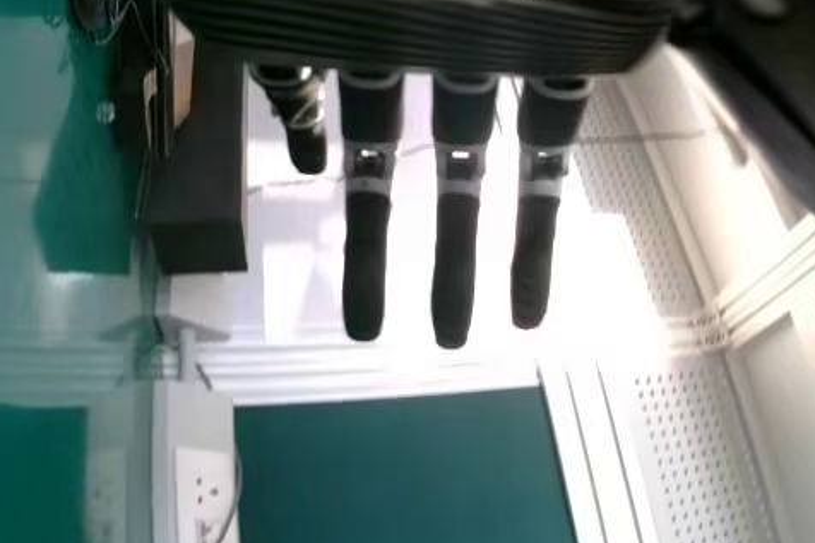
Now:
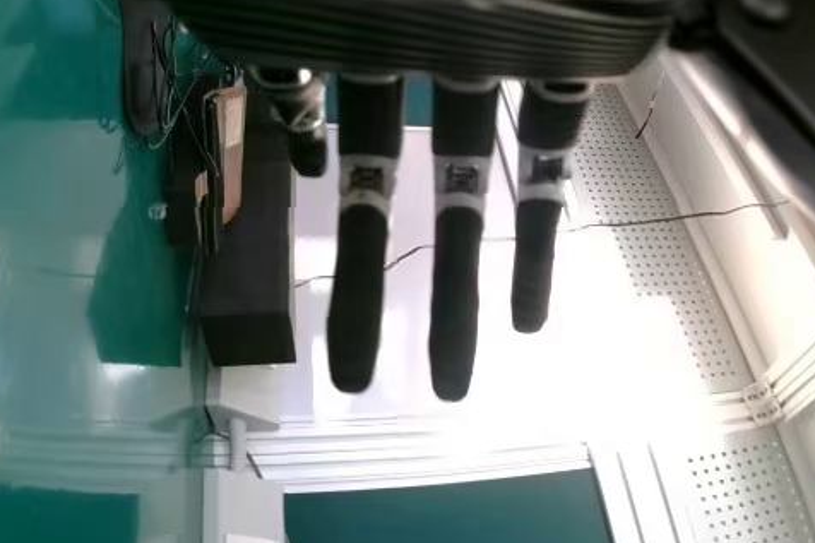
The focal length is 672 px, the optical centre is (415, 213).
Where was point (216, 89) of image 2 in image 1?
out of view
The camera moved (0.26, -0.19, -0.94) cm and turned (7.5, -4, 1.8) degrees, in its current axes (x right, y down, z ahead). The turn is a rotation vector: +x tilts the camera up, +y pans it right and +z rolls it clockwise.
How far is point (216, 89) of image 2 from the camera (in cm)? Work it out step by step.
Same point in image 1: out of view, so can't triangulate
Depth by eye ≈ 54.5 cm
